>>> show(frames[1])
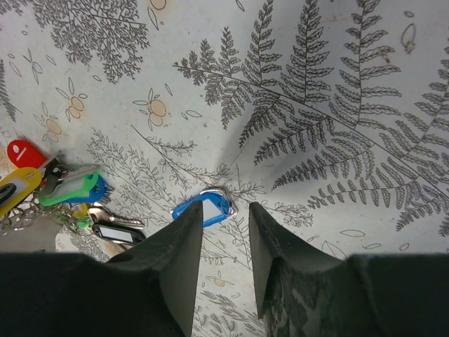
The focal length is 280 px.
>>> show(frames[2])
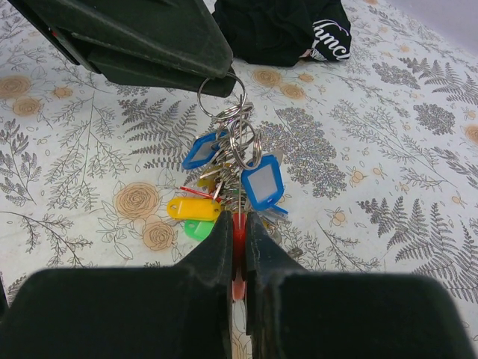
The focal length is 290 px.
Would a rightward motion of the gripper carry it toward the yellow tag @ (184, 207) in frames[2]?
Nope.
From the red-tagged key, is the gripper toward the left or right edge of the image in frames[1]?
Right.
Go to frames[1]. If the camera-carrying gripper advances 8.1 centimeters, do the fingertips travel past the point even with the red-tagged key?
Yep.
